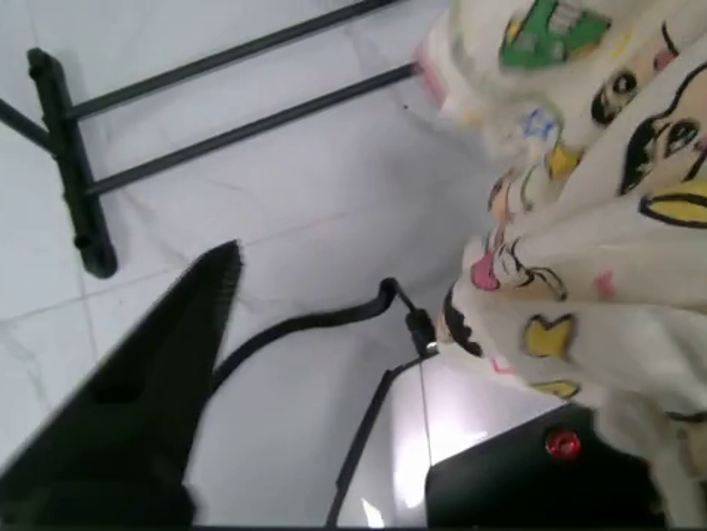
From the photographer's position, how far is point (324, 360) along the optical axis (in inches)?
27.35

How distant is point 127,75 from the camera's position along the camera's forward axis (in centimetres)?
81.9

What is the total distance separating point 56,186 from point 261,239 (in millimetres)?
344

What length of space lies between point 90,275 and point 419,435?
0.569 meters

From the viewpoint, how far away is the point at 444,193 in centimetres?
74.0

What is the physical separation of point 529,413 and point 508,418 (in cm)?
1.9

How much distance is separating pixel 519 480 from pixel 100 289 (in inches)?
25.04

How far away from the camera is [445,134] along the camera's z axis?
0.758 metres

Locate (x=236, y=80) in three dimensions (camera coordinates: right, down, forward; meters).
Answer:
(-0.193, -0.307, 0.803)

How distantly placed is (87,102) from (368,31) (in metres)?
0.479

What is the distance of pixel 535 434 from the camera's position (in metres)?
0.419

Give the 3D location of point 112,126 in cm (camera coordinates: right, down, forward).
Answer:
(-39.2, -22.7, 79.7)

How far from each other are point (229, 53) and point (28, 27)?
36.2 centimetres

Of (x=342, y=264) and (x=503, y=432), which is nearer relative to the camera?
(x=503, y=432)

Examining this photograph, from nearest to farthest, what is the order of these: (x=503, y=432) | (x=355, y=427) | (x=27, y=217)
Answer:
(x=503, y=432) → (x=355, y=427) → (x=27, y=217)

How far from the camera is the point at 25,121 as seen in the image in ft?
2.194

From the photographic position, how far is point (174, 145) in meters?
0.784

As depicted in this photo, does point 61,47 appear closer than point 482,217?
No

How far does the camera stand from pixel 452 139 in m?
0.756

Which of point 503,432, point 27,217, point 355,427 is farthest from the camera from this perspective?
point 27,217

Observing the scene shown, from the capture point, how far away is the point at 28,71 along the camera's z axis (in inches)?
30.97

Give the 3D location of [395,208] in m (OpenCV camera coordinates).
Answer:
(0.066, -0.087, 0.739)
